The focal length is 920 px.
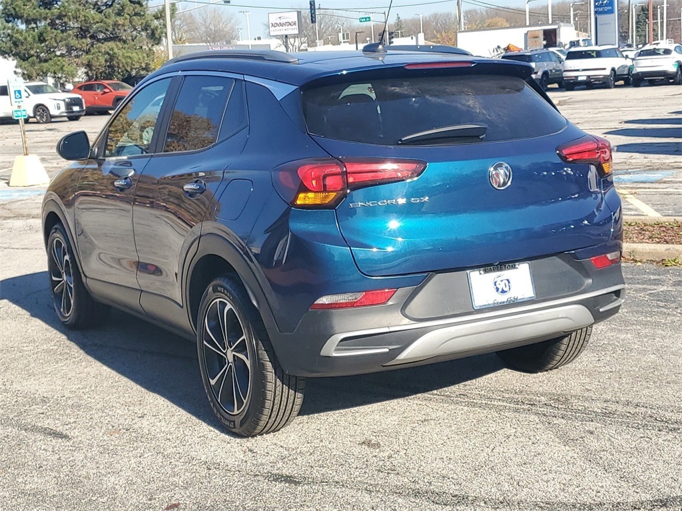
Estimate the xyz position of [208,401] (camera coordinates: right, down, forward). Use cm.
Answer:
(-71, 78, 491)

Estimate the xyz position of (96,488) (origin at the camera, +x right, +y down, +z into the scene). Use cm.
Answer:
(-104, 100, 391)

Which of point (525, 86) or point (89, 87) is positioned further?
point (89, 87)

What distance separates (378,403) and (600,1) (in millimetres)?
53716

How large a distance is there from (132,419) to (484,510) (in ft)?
6.71

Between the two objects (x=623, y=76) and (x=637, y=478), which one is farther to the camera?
(x=623, y=76)

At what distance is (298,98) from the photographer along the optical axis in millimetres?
4113

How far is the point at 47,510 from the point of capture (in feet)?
12.2

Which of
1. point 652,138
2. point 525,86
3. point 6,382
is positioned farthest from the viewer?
point 652,138

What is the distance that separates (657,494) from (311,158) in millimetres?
1929

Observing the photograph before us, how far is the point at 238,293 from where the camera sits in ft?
13.8

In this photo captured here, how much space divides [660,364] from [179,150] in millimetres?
2932

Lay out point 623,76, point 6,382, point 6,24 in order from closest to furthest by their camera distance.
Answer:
1. point 6,382
2. point 623,76
3. point 6,24

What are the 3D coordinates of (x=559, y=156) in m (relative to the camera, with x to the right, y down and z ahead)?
(1.00, -0.45, 4.18)

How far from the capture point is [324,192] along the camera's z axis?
3.77 m

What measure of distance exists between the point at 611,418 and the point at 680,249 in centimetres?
384

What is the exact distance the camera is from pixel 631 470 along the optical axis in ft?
12.5

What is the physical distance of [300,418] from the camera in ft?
15.2

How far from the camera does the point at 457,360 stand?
541 centimetres

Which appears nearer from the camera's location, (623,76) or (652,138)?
(652,138)

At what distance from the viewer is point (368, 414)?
4621mm

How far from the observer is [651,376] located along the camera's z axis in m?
4.98

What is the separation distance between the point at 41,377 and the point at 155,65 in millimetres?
54591
